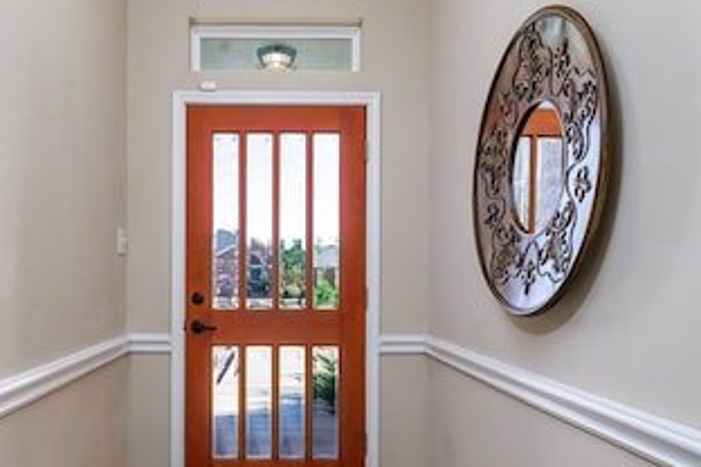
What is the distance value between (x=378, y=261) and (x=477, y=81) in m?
1.02

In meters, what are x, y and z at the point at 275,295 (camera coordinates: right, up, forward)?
(-0.38, -0.31, 3.08)

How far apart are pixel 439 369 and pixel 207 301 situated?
3.76 ft

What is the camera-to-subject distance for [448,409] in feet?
9.02

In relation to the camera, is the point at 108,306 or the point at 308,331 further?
the point at 308,331

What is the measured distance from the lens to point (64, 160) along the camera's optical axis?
6.78 feet

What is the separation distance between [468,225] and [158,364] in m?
1.61

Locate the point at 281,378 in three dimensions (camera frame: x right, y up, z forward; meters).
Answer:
(-0.35, -0.72, 3.06)

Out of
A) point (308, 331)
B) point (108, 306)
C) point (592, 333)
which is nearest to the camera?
point (592, 333)

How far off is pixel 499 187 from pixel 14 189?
4.76ft

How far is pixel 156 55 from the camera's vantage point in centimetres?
307

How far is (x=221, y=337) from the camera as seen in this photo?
3.04 meters

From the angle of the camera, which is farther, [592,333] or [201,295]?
[201,295]

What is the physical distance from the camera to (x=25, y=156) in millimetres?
1733

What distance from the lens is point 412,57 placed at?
3.23 metres

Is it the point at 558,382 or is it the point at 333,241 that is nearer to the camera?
the point at 558,382

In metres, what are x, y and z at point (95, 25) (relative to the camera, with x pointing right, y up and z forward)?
(-1.03, 0.83, 2.51)

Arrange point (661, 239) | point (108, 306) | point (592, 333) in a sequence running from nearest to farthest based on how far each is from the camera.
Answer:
point (661, 239), point (592, 333), point (108, 306)

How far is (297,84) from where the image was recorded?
3157 millimetres

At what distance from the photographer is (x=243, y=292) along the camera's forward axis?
306 centimetres

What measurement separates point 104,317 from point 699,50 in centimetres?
222

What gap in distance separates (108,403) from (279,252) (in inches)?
42.0

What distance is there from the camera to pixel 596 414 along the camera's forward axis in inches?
58.5
